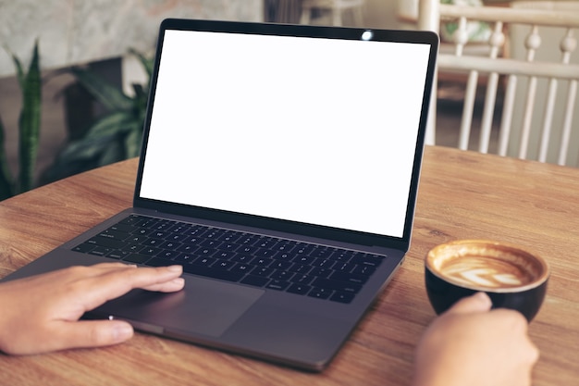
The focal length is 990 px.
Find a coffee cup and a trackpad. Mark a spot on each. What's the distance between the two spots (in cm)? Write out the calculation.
Coffee cup: pixel (486, 275), depth ≈ 80.9 cm
Trackpad: pixel (184, 307), depth ≈ 84.9 cm
Gap in the image plane ≈ 25.4 cm
Depth gap = 84.9 - 80.9 = 4.0 cm
Total distance = √(gap in the image plane² + depth gap²) = √(25.4² + 4.0²) = 25.7 cm
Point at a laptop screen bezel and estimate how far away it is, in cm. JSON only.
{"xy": [275, 221], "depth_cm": 100.3}
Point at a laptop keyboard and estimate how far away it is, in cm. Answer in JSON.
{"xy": [237, 256], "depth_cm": 93.9}
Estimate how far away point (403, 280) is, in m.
0.92
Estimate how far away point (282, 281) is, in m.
0.89
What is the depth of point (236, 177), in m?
1.03
